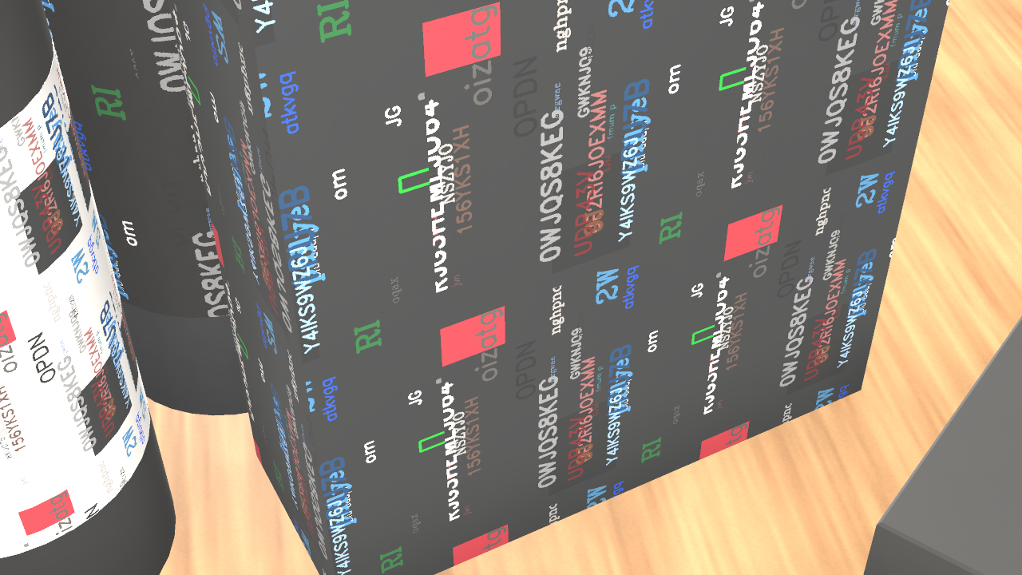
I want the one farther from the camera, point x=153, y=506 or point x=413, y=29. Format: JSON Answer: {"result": "point x=153, y=506"}
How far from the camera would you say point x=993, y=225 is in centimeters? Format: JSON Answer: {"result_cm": 47.9}
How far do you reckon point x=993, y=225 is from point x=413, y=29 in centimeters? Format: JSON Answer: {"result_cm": 28.9}
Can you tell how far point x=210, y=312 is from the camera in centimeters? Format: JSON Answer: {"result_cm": 38.7}
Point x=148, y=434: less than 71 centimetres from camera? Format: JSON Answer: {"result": true}
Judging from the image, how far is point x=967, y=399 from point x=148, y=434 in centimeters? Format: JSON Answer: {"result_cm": 22.1}
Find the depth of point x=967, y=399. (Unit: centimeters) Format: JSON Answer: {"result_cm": 38.1}
